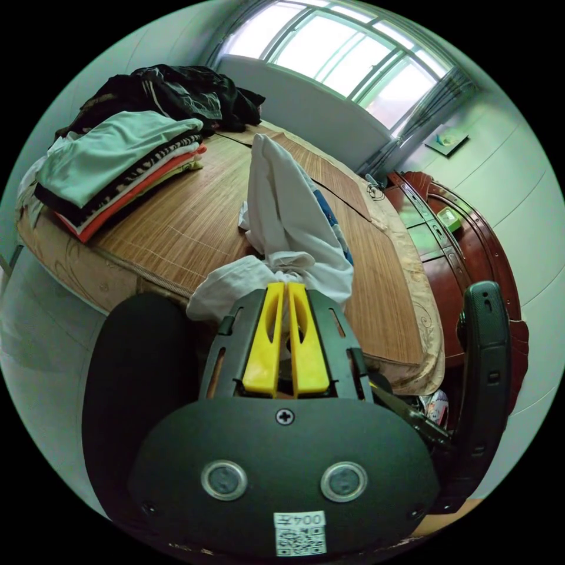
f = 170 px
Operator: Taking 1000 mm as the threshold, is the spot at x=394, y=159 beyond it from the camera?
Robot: Yes
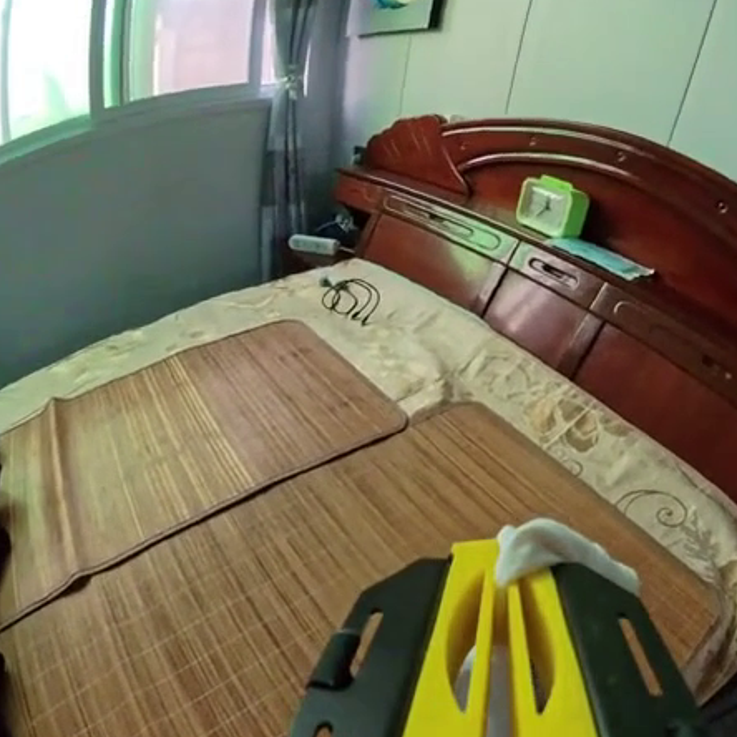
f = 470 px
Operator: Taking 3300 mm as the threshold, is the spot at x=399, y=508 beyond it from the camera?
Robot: No
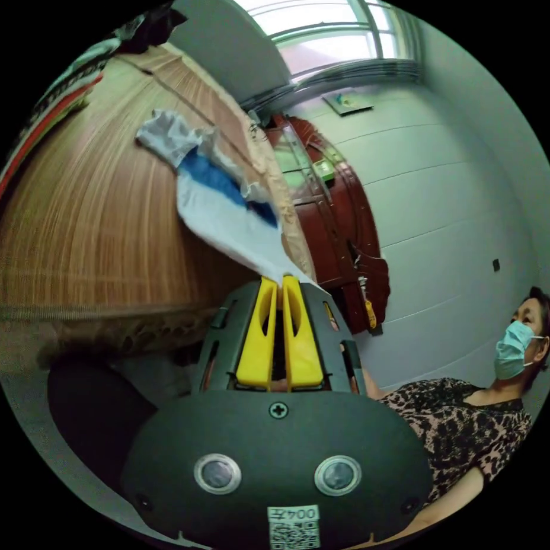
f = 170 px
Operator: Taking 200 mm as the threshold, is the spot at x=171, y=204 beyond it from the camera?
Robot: Yes
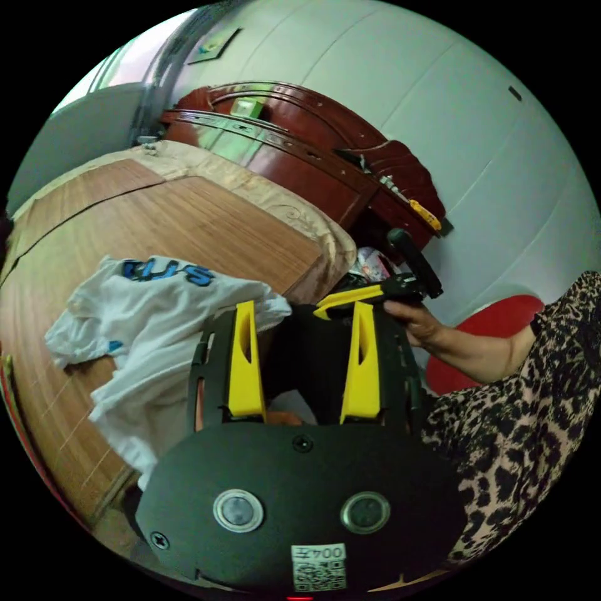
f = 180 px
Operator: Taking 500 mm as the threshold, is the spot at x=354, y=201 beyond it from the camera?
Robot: Yes
